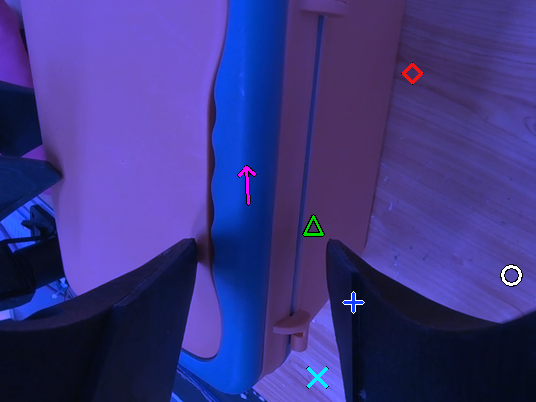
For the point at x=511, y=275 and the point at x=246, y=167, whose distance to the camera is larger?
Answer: the point at x=511, y=275
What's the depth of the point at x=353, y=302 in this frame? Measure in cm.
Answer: approximately 9.6 centimetres
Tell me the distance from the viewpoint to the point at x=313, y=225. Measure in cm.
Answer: approximately 16.2 centimetres
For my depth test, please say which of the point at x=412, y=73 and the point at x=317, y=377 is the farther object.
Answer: the point at x=317, y=377
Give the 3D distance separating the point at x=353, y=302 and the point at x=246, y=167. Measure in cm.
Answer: approximately 5.8 centimetres
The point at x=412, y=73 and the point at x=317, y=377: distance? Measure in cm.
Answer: approximately 28.2 centimetres
